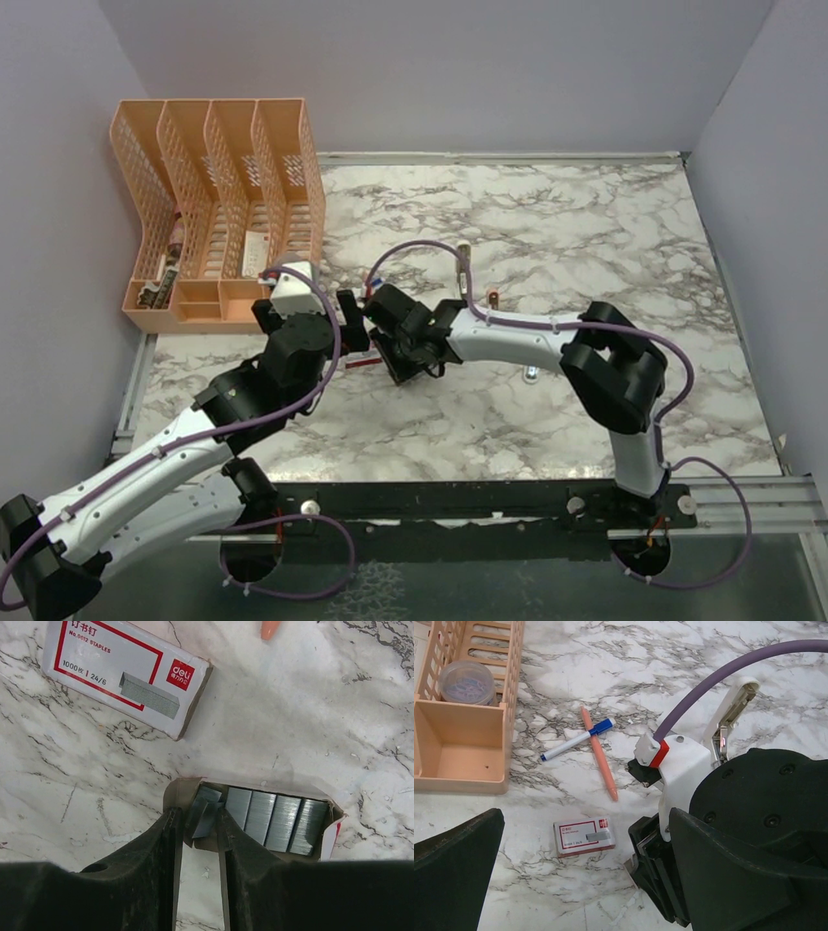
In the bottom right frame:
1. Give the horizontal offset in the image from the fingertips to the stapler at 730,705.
175 mm to the right
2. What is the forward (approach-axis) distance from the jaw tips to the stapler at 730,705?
214 mm
